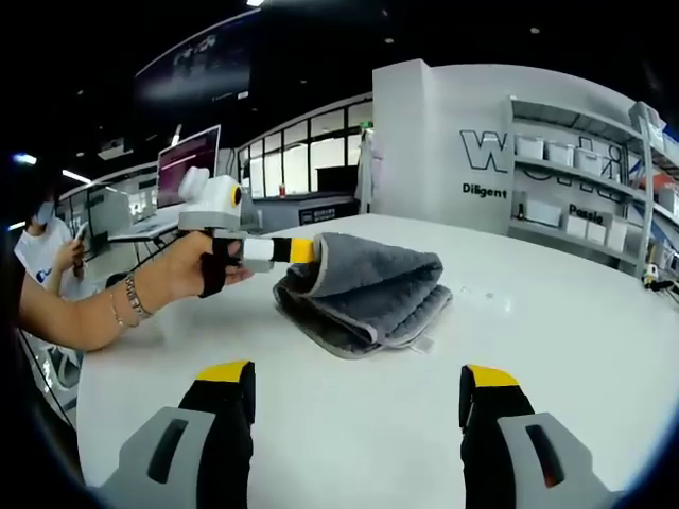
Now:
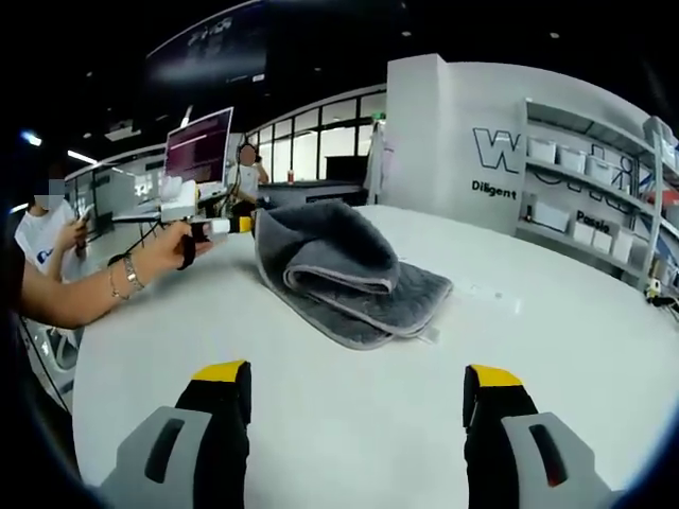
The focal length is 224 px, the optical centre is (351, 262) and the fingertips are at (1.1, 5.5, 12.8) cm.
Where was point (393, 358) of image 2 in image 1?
[388, 369]
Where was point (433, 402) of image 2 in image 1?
[428, 409]
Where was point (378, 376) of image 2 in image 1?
[372, 387]
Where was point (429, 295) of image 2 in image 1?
[423, 305]
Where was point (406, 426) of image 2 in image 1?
[402, 433]
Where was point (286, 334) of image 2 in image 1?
[285, 346]
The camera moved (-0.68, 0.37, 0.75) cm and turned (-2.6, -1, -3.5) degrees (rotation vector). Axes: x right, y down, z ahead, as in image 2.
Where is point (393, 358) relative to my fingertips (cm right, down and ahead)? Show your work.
Same point in image 1: (388, 369)
Lens distortion: small
Corrected for the turn = (388, 369) rotated by (2.6, 1, 3.5) degrees = (385, 359)
Parallax in x = 385 - 393 = -8 px, too small to triangulate
Depth ≈ 20.9 cm
Right of the camera ≈ 4.2 cm
Down from the camera ≈ 9.8 cm
Offset = (right, down, depth) - fingertips = (4.2, 9.8, 20.9) - (1.1, 5.5, 12.8) = (3.1, 4.3, 8.1) cm
If I closed now, would that point be between the fingertips? no
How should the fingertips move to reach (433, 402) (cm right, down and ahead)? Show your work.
Same point in image 1: (428, 409)
Lens distortion: too large to triangulate
Depth ≈ 15.7 cm
Right of the camera ≈ 7.1 cm
Down from the camera ≈ 12.2 cm
Offset = (right, down, depth) - fingertips = (7.1, 12.2, 15.7) - (1.1, 5.5, 12.8) = (6.0, 6.7, 2.9) cm
If I closed now, would that point be between the fingertips? no
